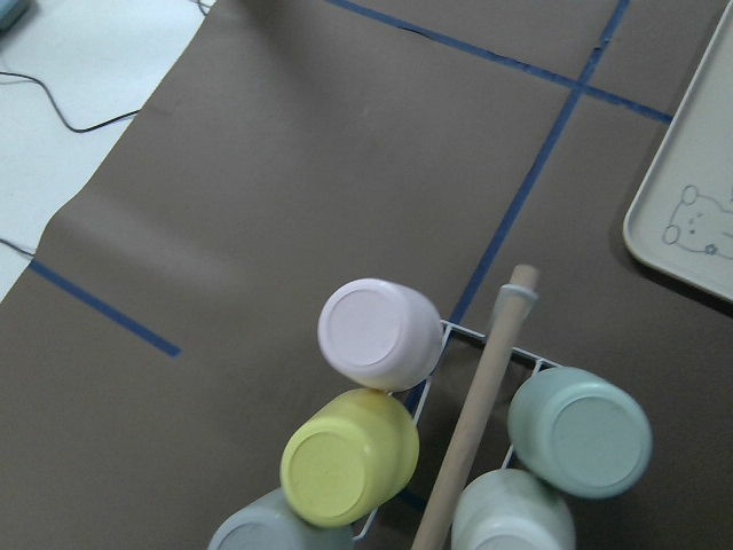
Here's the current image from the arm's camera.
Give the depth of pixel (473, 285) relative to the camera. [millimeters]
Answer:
Roughly 383 mm.
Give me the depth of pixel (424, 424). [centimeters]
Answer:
Roughly 40.0 cm.
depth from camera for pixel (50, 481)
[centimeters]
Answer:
Roughly 45.9 cm.
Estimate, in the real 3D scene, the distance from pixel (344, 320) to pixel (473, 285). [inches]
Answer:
Roughly 5.7 in.
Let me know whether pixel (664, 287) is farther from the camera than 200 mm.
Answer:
Yes.
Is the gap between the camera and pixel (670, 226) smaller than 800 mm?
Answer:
Yes.
